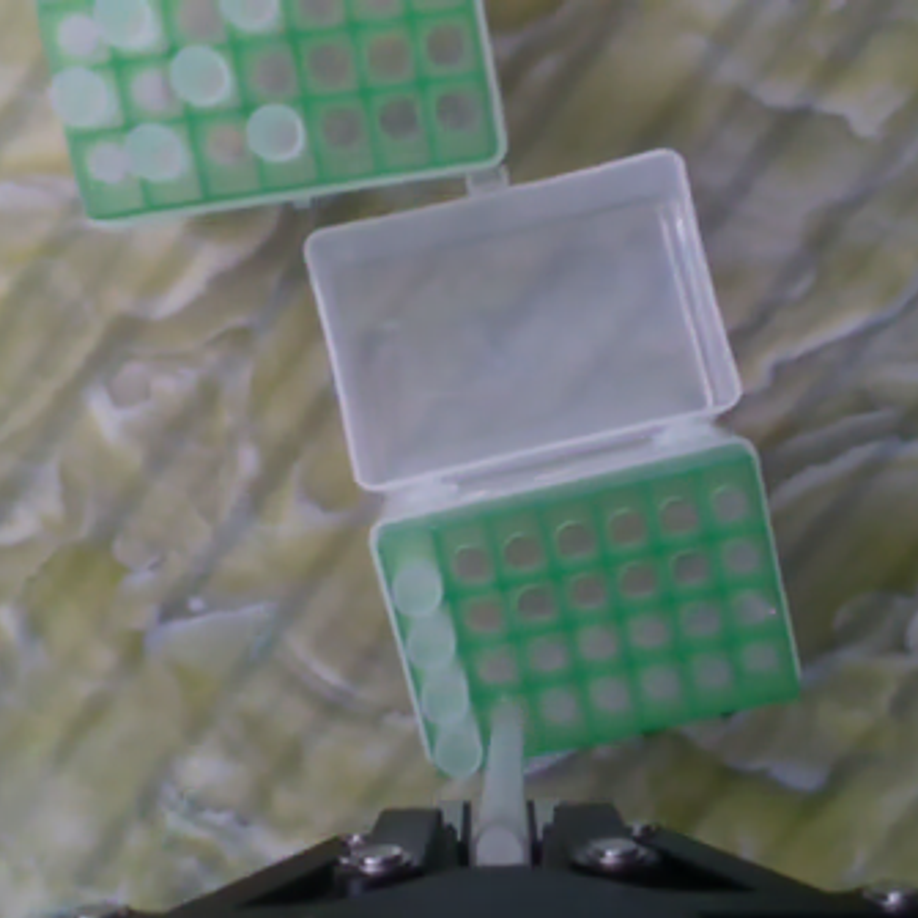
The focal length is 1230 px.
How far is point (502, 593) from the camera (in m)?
0.388
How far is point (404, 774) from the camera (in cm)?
54.3
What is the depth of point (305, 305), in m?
0.496
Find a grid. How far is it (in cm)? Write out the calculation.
Position in the image: (234, 105)
Edges: (56, 109), (500, 109)
Span in pixels = 500 - 56 = 444 px
Actual span ≈ 12.3 cm
Depth = focal length × actual span / span in pixels = 1230 × 12.3 / 444 = 34.1 cm
